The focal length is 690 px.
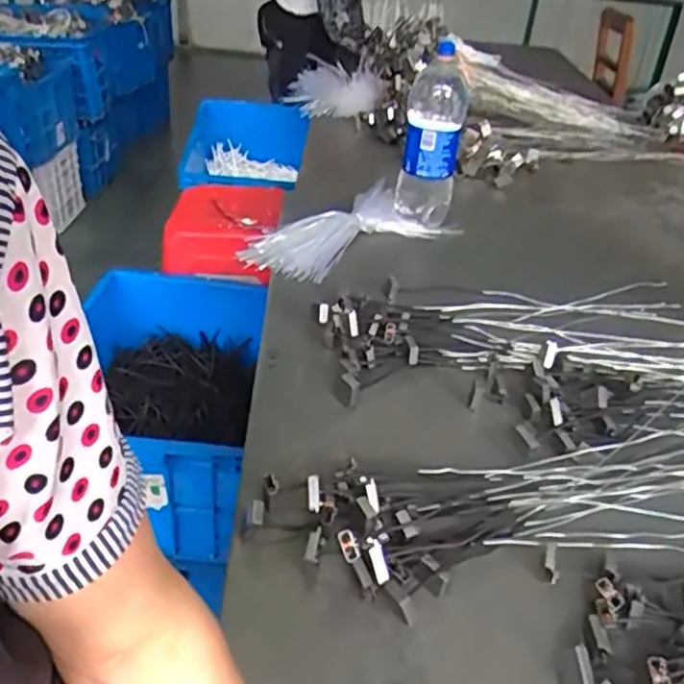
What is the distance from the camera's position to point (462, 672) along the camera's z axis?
59.8 cm

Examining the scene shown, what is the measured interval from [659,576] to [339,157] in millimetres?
1465

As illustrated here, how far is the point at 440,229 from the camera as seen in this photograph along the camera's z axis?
135.4cm

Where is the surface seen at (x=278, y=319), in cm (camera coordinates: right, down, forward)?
(-9.3, -3.3, 101.4)

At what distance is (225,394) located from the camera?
1516mm

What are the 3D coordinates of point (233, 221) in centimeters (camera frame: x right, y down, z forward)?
(-25.7, -28.6, 164.5)

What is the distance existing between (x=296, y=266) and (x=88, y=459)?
0.895 meters

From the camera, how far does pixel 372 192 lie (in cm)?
138.4

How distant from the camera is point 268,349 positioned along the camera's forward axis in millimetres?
973

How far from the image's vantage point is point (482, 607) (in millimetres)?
645

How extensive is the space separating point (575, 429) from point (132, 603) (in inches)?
25.98

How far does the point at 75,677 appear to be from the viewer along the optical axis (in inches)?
13.90

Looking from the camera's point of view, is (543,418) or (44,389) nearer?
(44,389)

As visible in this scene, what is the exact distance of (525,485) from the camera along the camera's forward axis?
30.34 inches

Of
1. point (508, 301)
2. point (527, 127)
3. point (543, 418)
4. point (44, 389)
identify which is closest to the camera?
point (44, 389)

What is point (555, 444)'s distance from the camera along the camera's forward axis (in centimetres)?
82.0

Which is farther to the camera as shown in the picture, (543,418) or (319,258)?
(319,258)

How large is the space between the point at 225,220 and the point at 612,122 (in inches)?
50.99

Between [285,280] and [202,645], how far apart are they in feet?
2.724

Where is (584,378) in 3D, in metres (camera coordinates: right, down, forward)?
(0.320, 0.049, 0.914)

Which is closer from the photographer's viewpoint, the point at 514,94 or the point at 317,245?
the point at 317,245

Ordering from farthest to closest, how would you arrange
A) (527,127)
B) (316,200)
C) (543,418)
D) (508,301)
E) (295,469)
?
1. (527,127)
2. (316,200)
3. (508,301)
4. (543,418)
5. (295,469)

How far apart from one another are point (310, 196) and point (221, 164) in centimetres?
60.7
